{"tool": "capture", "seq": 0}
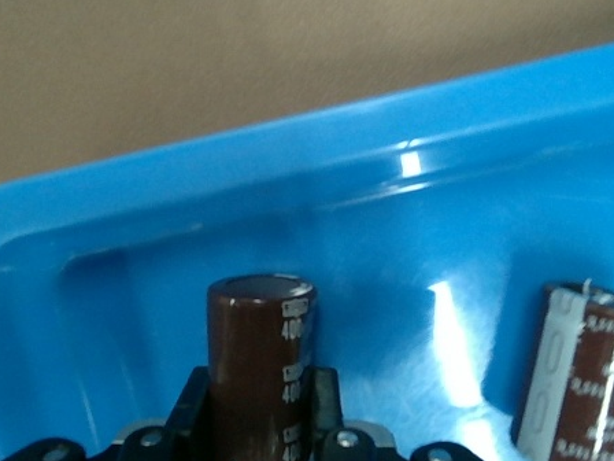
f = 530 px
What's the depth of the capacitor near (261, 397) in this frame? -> ~133 millimeters
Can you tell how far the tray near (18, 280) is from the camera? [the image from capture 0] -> ~142 millimeters
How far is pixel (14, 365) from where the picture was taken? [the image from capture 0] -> ~147 millimeters
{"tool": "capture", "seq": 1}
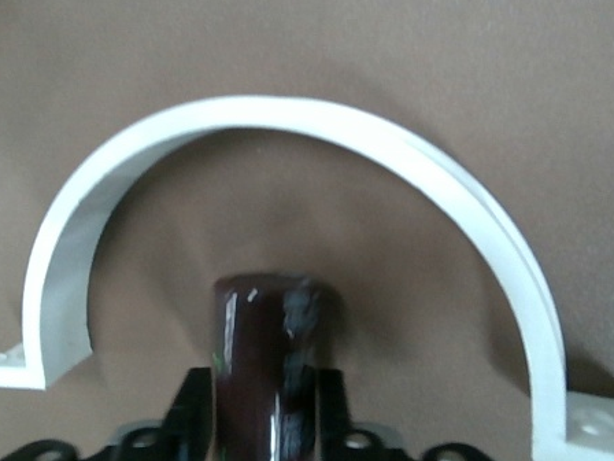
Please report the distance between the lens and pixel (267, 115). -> ~136 millimeters
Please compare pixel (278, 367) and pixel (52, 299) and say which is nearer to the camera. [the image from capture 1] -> Pixel (278, 367)
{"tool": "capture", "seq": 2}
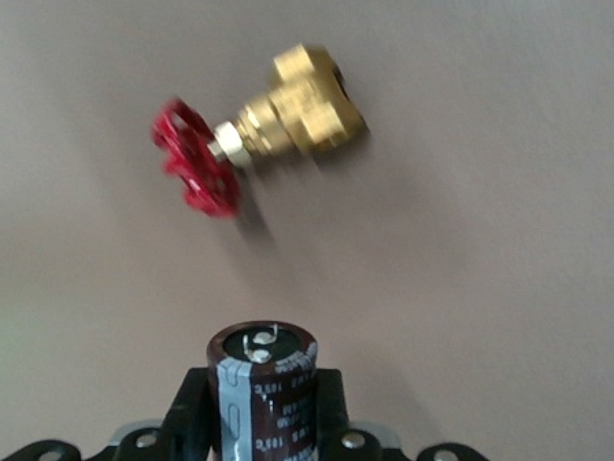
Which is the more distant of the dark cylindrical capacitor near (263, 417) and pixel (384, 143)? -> Pixel (384, 143)
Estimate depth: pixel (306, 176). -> ~228 millimeters
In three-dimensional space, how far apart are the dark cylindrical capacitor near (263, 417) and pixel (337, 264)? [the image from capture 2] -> ~104 millimeters
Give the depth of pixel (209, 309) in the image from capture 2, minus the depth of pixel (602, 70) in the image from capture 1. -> 130 millimeters
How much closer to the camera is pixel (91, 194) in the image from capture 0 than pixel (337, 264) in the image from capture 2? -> 101 millimeters
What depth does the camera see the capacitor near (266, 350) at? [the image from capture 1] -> ~143 millimeters
